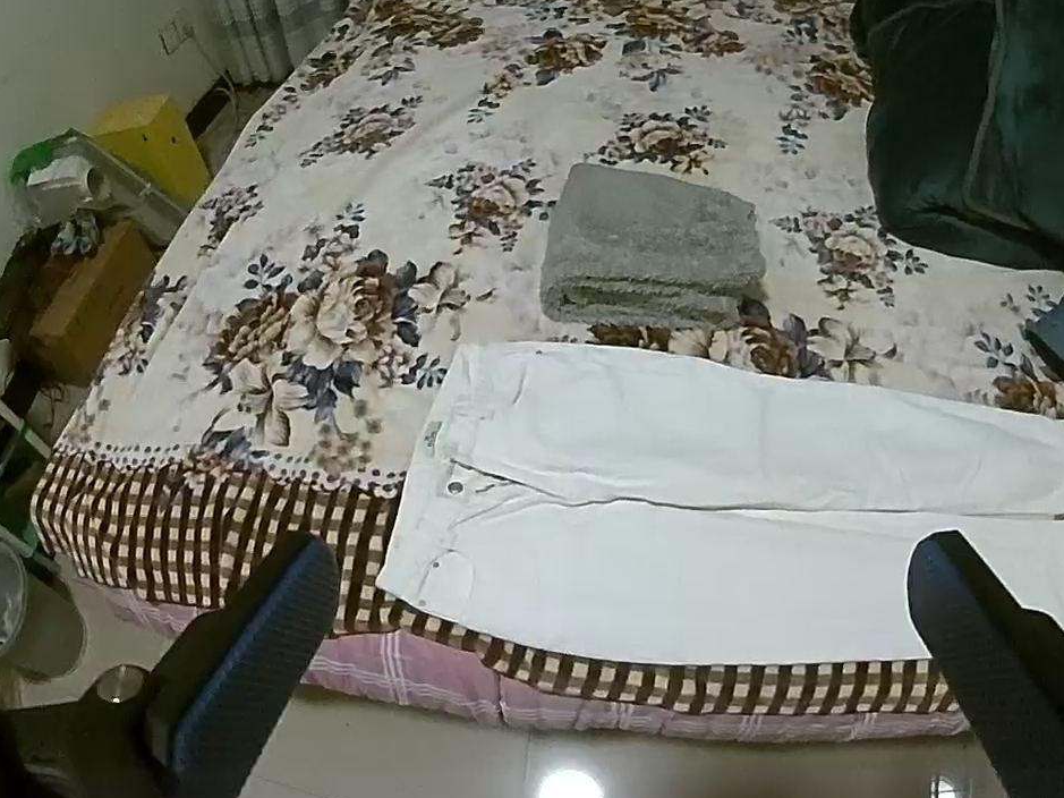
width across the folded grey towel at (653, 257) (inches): 11.5
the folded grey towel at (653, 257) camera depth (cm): 90.1
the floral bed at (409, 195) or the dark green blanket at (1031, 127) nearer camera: dark green blanket
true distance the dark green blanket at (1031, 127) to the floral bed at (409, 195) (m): 1.021
